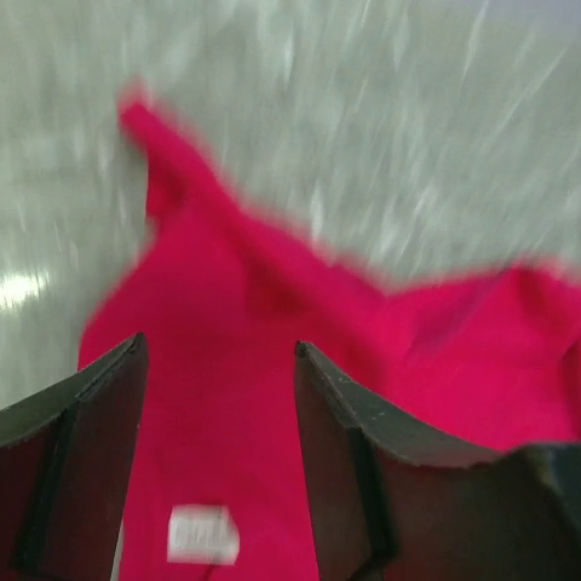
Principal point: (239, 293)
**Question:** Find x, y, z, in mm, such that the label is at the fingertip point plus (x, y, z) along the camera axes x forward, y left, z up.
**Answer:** (140, 17, -129)

